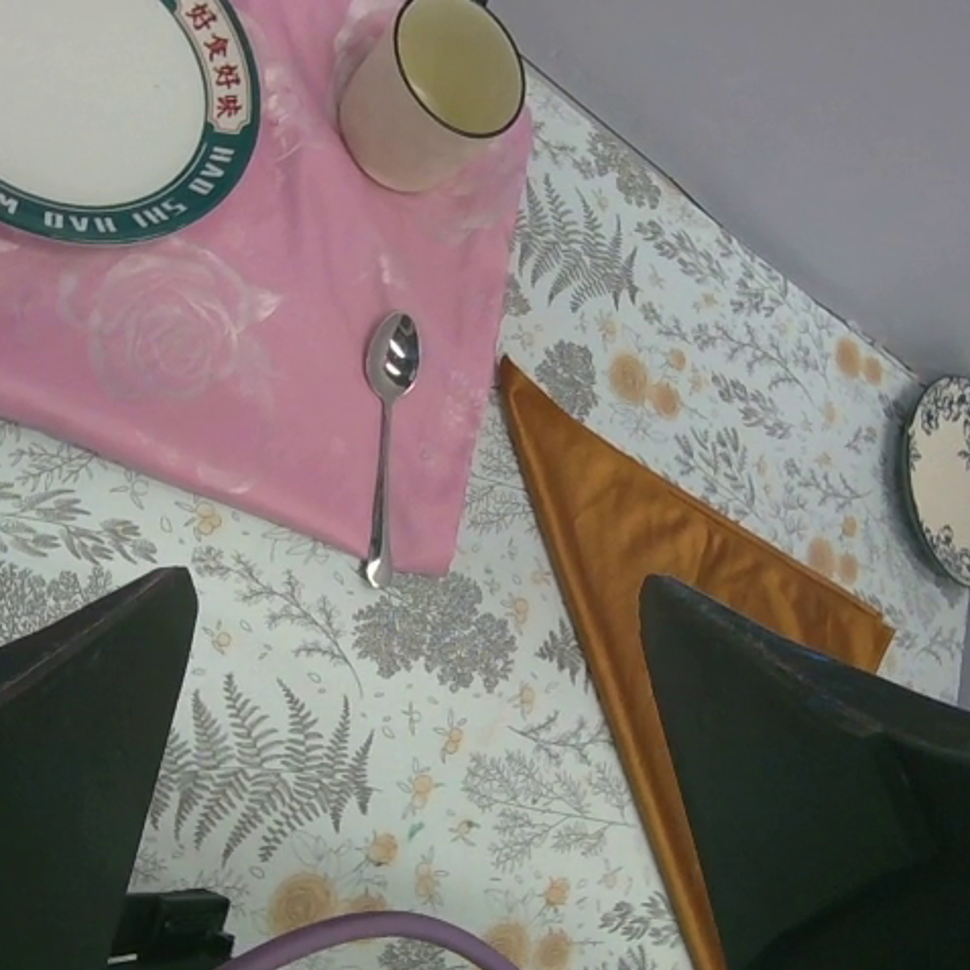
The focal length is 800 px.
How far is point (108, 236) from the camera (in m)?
0.411
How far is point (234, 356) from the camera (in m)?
0.453
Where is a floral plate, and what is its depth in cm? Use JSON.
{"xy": [958, 446], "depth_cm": 82.4}
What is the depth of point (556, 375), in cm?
57.5
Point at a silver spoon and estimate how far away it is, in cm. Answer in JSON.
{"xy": [393, 346], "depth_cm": 48.8}
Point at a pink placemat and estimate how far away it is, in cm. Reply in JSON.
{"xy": [196, 356], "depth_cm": 44.1}
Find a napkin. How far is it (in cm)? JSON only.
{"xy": [621, 527], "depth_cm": 58.9}
